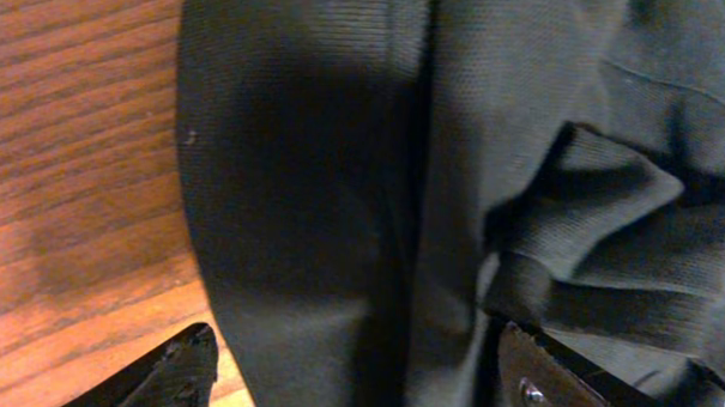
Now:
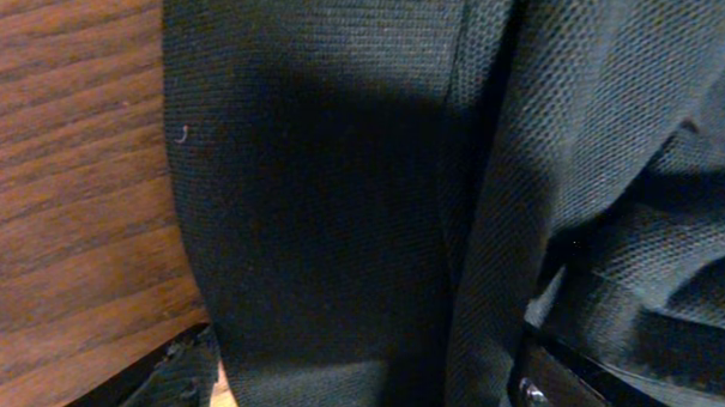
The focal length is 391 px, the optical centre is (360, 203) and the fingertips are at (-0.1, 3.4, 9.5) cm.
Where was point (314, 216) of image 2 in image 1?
[294, 200]
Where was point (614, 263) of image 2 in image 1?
[528, 243]
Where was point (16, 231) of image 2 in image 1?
[64, 213]
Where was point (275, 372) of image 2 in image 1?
[264, 328]
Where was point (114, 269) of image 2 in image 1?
[139, 244]
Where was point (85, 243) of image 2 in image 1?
[116, 223]
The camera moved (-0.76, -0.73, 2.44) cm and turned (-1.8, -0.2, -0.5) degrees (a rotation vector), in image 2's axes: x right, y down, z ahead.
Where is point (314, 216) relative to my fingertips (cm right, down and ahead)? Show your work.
In image 1: (294, 200)
Lens distortion: small
Without the rotation = (294, 200) rotated by (1.8, 0.2, 0.5) degrees = (295, 187)
Disparity in y = 187 - 216 = -29 px
Pixels from centre = 187 - 203 = -16 px
Depth = (focal length · move down - pixels from centre · move ahead) / disparity = (391 · (-0.73) - (-16) · 2.44) / (-29) = (-285.43 - (-39.04)) / (-29) = -246.39 / (-29) = 8.5 cm
Right of the camera = (x - centre x) · depth / focal length = (314 - 360) · 8.5 / 391 = -1.0 cm
Down from the camera = (y - centre y) · depth / focal length = (216 - 203) · 8.5 / 391 = 0.3 cm
Offset = (right, down, depth) - fingertips = (-1.0, 0.3, 8.5) - (-0.1, 3.4, 9.5) = (-0.9, -3.1, -1.0) cm
Between the fingers? no
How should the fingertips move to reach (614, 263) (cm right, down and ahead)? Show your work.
In image 1: (528, 243)
Lens distortion: small
Without the rotation = (528, 243) rotated by (1.8, 0.2, 0.5) degrees = (529, 232)
Disparity in x = 529 - 614 = -85 px
Pixels from centre = 529 - 360 = 169 px
Depth = (focal length · move right - pixels from centre · move ahead) / disparity = (391 · (-0.76) - 169 · 2.44) / (-85) = (-297.16 - 412.36) / (-85) = -709.52 / (-85) = 8.3 cm
Right of the camera = (x - centre x) · depth / focal length = (614 - 360) · 8.3 / 391 = 5.4 cm
Down from the camera = (y - centre y) · depth / focal length = (263 - 203) · 8.3 / 391 = 1.3 cm
Offset = (right, down, depth) - fingertips = (5.4, 1.3, 8.3) - (-0.1, 3.4, 9.5) = (5.5, -2.1, -1.2) cm
Between the fingers? no
